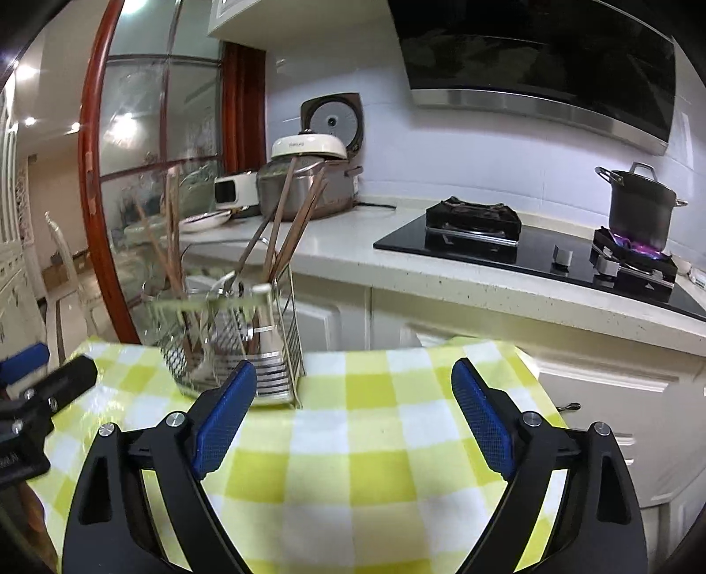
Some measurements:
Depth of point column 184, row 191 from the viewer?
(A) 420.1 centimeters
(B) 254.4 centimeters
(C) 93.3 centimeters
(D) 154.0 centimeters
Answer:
C
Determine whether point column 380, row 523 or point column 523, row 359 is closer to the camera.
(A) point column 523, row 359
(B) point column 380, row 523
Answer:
B
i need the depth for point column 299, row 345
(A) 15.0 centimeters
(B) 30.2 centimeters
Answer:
B
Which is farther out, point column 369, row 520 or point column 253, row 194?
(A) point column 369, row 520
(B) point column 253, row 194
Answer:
B
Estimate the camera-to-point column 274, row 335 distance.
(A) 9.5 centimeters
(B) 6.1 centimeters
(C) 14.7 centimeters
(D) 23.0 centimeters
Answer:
D
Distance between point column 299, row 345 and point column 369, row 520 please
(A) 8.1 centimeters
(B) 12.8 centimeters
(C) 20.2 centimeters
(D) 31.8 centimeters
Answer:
C
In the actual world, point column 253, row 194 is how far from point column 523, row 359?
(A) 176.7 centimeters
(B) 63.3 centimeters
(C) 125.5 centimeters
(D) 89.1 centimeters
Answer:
D
